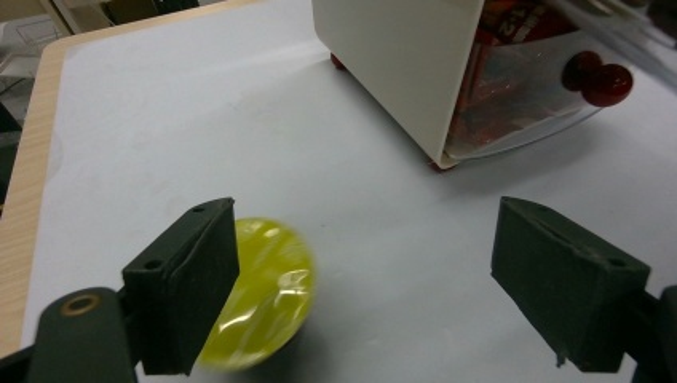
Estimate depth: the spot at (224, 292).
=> It's about 0.09 metres away.
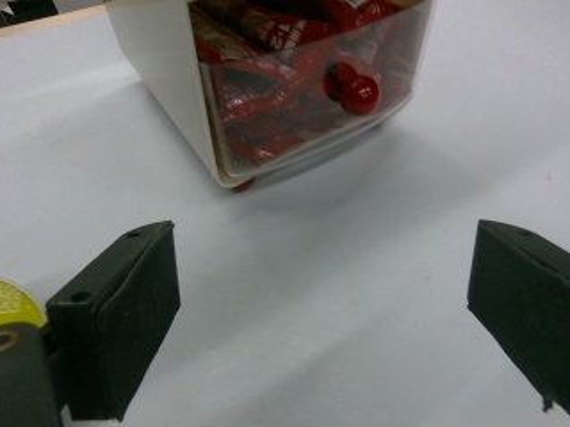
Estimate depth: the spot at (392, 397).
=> It's about 0.14 metres away.
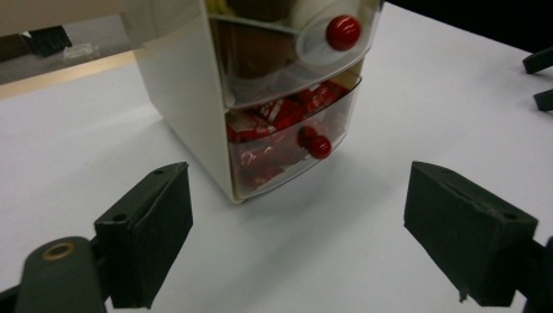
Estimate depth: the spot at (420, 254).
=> It's about 0.21 metres away.
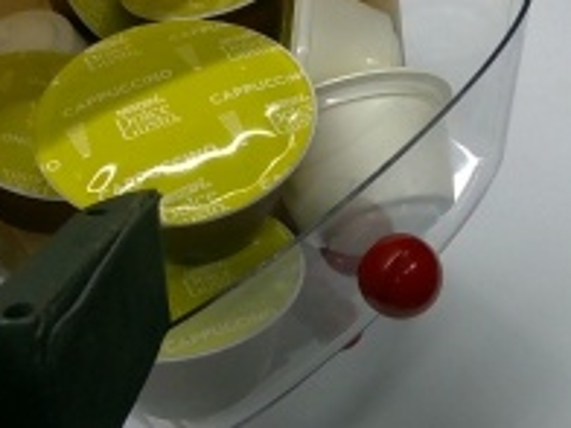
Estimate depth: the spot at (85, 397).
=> It's about 0.07 metres away.
